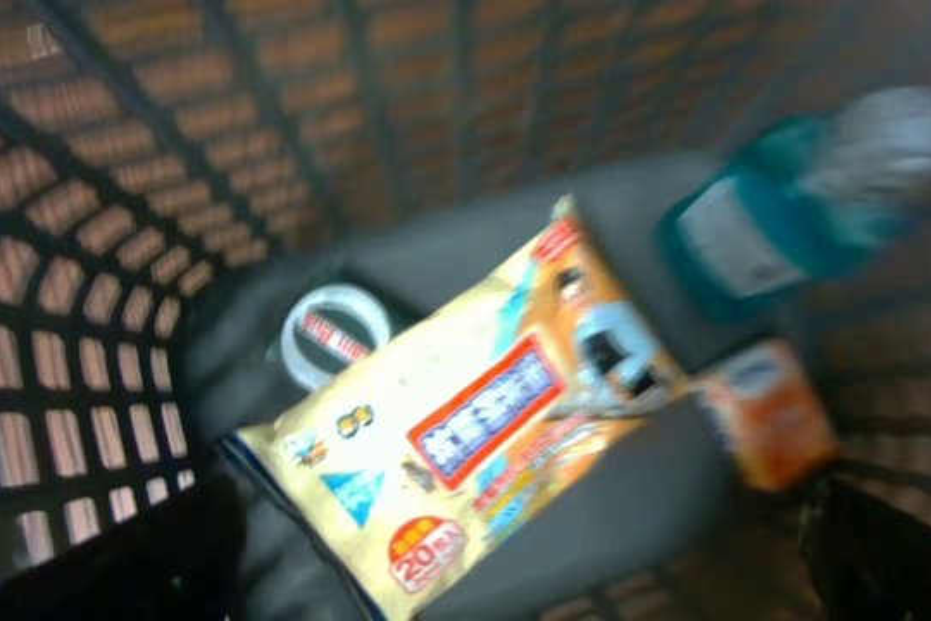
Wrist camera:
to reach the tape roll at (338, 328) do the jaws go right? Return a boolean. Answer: False
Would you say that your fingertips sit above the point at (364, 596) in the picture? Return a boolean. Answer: True
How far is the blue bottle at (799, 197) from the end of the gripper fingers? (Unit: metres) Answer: 0.195
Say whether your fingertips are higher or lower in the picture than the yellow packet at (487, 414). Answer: Lower
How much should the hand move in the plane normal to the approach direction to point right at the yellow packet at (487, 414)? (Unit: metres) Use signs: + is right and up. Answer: [-0.020, -0.104]
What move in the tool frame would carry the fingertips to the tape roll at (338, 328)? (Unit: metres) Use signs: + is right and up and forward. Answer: [-0.101, -0.069, 0.195]
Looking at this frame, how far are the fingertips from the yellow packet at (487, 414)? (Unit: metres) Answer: 0.197
